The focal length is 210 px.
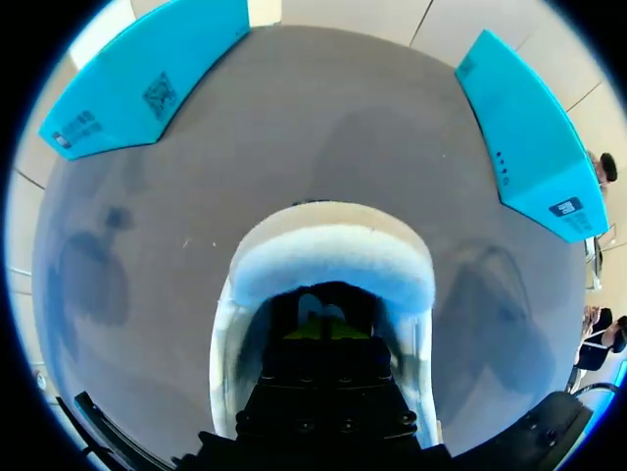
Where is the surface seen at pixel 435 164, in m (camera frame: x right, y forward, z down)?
(0.111, 0.180, -0.079)

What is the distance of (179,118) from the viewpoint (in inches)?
6.27

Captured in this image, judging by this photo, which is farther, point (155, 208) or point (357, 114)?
point (357, 114)

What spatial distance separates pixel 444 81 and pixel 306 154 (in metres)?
0.300

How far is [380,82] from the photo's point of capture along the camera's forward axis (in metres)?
0.200

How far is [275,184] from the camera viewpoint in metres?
0.156

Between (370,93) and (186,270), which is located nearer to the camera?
(186,270)

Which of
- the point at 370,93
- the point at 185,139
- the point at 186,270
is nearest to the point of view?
the point at 186,270

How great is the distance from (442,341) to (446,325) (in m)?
0.016

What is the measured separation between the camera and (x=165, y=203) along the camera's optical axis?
5.56 inches

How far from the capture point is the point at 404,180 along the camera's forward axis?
17.1 cm

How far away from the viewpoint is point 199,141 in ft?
0.512

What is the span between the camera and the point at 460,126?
20.4 centimetres

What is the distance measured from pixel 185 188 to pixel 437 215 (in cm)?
22.7

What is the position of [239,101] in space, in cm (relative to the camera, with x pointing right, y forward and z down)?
(-9.4, 17.0, -15.0)

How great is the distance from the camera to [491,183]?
0.190 meters

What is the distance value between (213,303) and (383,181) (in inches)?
6.67
